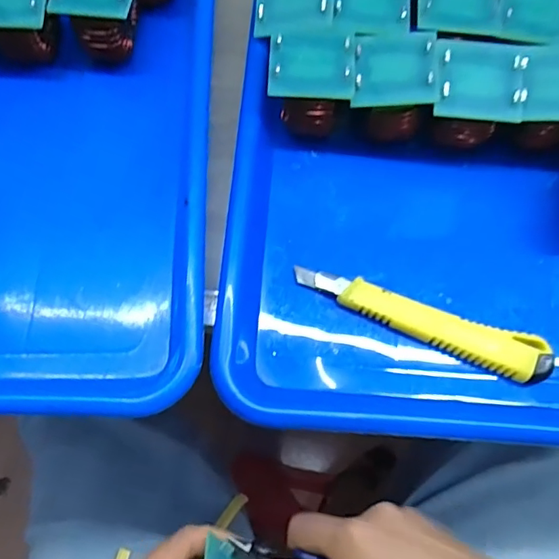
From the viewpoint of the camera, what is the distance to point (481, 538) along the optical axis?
367 millimetres

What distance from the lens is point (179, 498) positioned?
1.538 ft

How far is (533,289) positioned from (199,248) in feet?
0.608

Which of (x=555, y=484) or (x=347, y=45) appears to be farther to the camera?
(x=555, y=484)

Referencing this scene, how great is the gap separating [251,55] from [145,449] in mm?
370

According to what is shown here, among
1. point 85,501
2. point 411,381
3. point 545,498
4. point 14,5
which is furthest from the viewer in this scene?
point 85,501

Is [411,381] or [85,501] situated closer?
[411,381]

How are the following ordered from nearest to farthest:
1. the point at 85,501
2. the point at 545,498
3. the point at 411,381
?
the point at 411,381
the point at 545,498
the point at 85,501

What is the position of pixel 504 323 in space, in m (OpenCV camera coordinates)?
(0.121, 0.024, 0.274)

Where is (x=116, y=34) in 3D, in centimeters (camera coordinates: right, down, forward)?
(-9.9, -15.0, 31.0)

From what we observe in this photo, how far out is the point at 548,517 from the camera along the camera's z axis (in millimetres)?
366

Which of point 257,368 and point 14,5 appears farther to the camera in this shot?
point 14,5

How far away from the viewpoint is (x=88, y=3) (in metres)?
0.300

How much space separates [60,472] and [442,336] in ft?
1.303

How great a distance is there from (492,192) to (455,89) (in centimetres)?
6.7

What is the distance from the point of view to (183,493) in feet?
1.546

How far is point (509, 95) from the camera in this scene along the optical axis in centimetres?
27.4

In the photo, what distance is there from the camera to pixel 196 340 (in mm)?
245

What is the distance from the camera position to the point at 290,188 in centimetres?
29.9

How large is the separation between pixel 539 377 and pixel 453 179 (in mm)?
124

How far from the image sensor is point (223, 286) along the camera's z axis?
254 mm

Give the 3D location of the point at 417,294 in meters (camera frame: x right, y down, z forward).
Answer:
(0.077, 0.008, 0.280)
